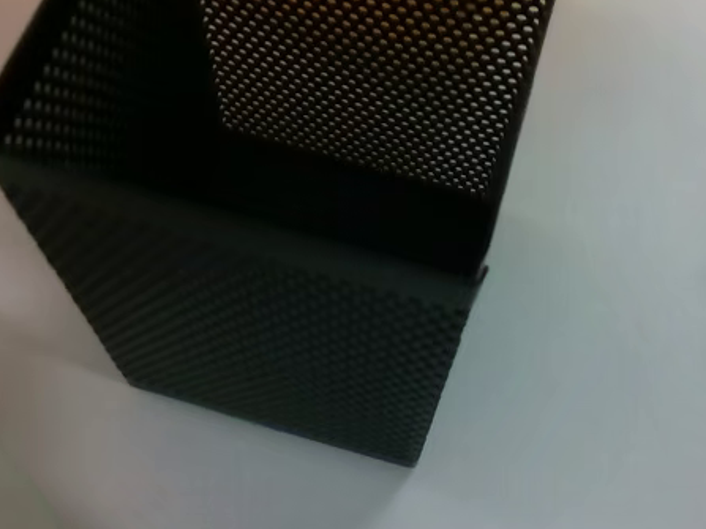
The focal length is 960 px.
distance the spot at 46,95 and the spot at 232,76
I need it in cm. 8.3 cm
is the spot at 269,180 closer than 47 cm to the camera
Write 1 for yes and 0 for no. 1
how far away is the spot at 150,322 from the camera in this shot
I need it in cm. 18.2 cm
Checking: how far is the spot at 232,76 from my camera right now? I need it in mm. 232 mm
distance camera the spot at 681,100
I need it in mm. 272 mm
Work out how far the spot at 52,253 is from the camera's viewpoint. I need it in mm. 160 mm
